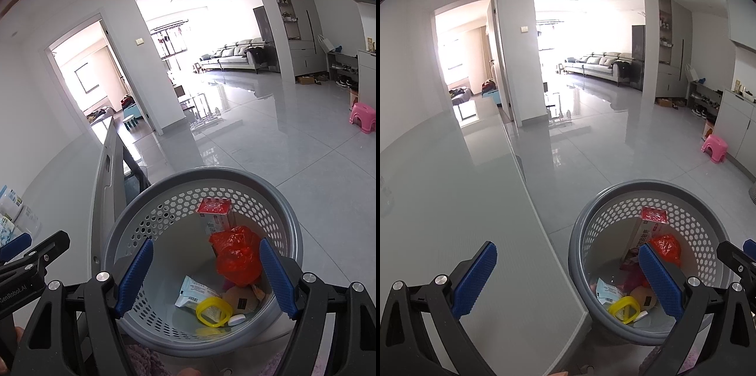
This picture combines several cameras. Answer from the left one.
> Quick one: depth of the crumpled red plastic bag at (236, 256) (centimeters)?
25.4 centimeters
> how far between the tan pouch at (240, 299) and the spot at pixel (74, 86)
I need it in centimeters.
655.0 centimeters
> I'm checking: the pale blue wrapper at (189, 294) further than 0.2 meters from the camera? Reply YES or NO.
YES
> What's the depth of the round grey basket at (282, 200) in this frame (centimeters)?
19.1 centimeters
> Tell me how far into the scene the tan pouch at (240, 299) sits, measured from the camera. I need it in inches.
11.9 inches
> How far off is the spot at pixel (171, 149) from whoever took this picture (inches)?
76.6 inches
